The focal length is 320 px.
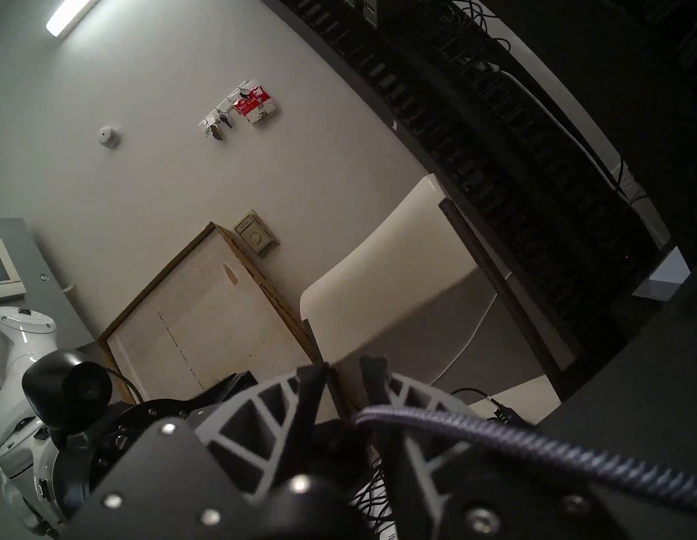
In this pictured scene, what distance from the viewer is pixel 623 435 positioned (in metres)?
0.122

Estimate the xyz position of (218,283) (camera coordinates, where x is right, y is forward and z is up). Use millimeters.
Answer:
(-389, 937, -38)

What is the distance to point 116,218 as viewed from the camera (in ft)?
3.437

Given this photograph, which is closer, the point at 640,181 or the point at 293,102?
the point at 640,181

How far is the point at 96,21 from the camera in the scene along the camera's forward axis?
1025mm

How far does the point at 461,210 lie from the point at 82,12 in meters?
1.722

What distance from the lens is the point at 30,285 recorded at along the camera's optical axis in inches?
34.62

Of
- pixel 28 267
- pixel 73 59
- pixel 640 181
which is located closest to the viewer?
pixel 640 181

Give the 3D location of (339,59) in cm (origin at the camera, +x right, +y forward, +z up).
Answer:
(-2.3, 87.4, 60.1)

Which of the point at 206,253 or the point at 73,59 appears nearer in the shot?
the point at 206,253

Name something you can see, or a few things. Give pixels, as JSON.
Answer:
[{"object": "grey braided cable", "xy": [517, 448]}]

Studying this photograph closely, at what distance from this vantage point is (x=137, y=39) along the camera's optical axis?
1.017 m

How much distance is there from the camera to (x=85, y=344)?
3.164 feet

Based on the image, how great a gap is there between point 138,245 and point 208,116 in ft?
1.634

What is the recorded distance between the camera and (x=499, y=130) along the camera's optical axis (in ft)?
2.639

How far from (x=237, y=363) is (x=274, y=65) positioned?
3.097ft

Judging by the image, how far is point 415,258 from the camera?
651mm

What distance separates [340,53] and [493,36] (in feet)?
1.469
